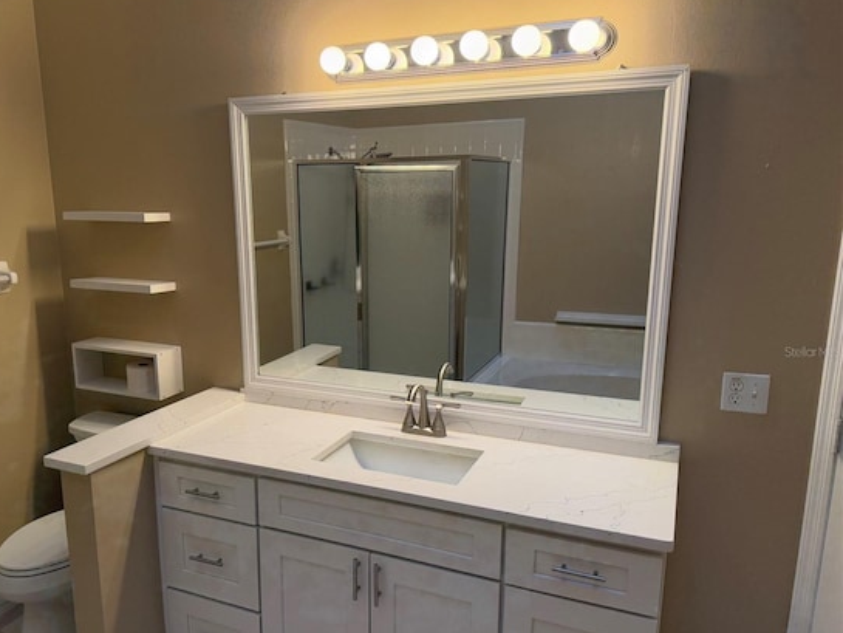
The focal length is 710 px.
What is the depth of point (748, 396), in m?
1.812
